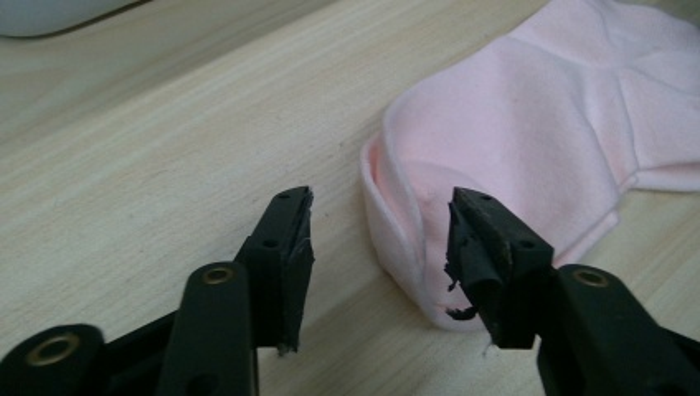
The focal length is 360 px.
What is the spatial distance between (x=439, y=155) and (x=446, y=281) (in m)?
0.043

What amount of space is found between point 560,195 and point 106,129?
0.160 metres

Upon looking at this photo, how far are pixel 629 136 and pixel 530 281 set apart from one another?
11.8cm

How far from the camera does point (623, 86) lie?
15.3 centimetres

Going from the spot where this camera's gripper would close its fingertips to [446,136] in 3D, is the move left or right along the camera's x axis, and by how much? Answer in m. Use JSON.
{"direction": "right", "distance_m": 0.024}

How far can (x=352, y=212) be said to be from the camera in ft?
0.418

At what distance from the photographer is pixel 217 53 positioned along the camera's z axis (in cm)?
14.7

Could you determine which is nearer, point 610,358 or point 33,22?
point 610,358

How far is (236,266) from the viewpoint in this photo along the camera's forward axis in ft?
0.230

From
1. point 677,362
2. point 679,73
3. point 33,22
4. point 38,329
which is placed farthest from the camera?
point 679,73

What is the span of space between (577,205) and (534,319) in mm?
62

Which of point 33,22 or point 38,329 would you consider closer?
point 38,329

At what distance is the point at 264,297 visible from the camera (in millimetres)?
72

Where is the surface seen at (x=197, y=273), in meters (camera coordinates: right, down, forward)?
(-0.029, 0.014, 0.069)

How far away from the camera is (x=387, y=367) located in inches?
4.34

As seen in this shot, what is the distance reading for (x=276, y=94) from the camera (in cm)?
14.2

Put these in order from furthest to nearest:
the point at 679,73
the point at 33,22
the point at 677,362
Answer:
1. the point at 679,73
2. the point at 33,22
3. the point at 677,362

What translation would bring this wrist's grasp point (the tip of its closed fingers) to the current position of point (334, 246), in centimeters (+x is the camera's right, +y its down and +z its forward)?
(-1.5, 0.9, 0.9)

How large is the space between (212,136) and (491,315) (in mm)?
111

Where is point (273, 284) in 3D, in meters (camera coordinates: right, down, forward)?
(-0.015, 0.017, 0.071)

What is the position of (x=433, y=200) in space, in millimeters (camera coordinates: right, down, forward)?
(26, 1, 111)

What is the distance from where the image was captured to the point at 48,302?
108 mm

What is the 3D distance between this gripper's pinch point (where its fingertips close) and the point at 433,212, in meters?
0.017

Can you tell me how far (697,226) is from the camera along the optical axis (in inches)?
5.43

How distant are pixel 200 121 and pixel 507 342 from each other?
0.123 metres

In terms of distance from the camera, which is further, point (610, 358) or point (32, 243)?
point (32, 243)

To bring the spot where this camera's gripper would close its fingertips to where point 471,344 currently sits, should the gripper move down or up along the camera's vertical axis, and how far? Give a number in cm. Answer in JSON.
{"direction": "down", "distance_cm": 3.9}
